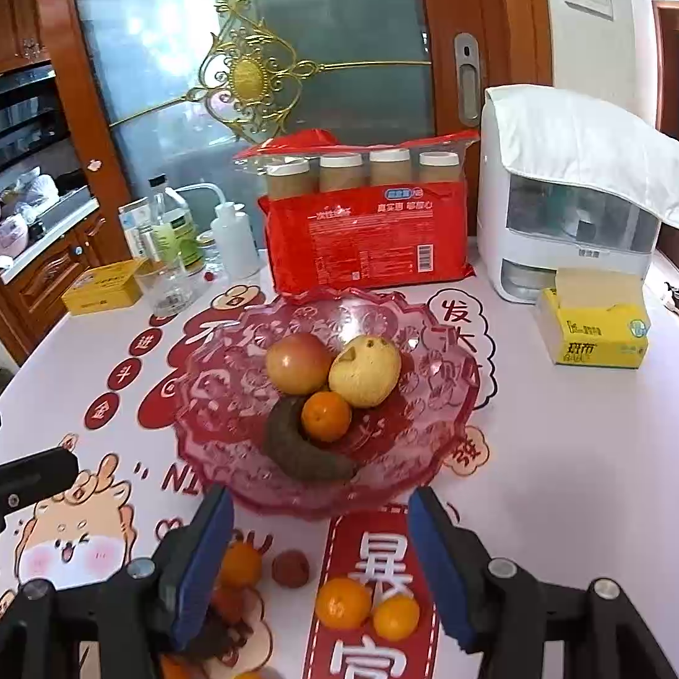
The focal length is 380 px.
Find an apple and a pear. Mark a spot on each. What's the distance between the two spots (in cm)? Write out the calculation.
Apple: pixel (298, 363), depth ≈ 35.8 cm
Pear: pixel (365, 370), depth ≈ 33.8 cm
Offset in the image plane ≈ 6.2 cm
Depth offset = 35.8 - 33.8 = 2.0 cm
Straight-line distance = sqrt(offset in the image plane^2 + depth offset^2) = sqrt(6.2^2 + 2.0^2) = 6.5 cm
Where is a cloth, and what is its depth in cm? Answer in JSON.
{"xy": [585, 139], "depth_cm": 26.9}
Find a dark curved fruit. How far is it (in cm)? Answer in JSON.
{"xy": [300, 449], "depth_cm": 30.8}
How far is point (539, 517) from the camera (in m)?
0.277
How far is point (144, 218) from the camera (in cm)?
63.6
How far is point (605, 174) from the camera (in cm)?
27.5
